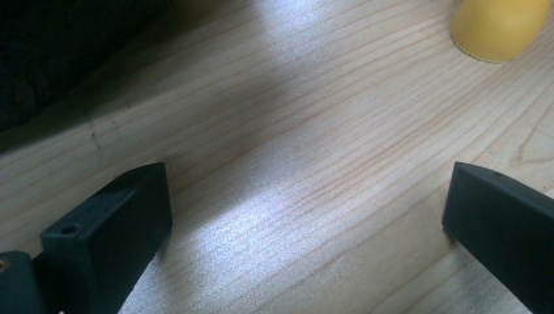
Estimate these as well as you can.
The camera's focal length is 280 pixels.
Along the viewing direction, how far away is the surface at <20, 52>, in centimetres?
8.1 cm
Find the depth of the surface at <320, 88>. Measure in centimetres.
12.6 cm
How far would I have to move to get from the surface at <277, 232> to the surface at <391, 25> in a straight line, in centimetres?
11.8 cm
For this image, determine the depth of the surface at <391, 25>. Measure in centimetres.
14.3 cm
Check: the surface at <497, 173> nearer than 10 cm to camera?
yes
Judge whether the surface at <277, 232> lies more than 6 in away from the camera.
no
